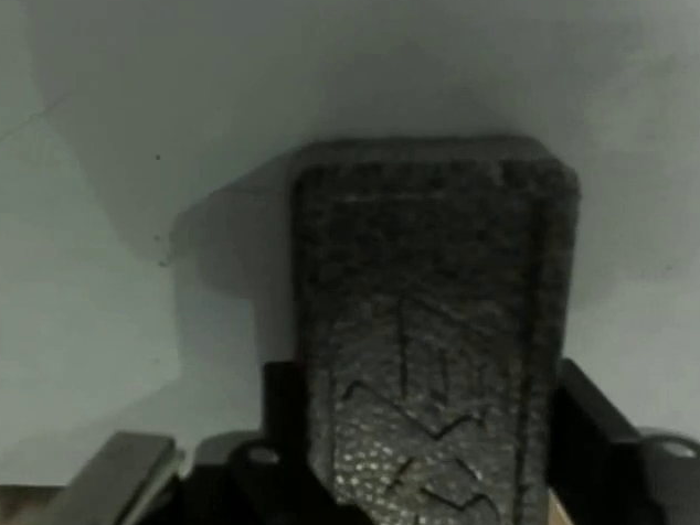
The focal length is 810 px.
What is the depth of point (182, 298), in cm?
17.7
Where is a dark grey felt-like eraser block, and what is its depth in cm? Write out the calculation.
Position in the image: (433, 218)
Endpoints: (303, 362), (558, 362)
Apparent size = 558 - 303 = 255 px
Physical size ~ 4.6 cm
Distance from the camera = focal length * physical size / apparent size = 810 * 4.6 / 255 = 14.6 cm
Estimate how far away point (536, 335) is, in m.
0.144
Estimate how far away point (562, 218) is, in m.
0.140
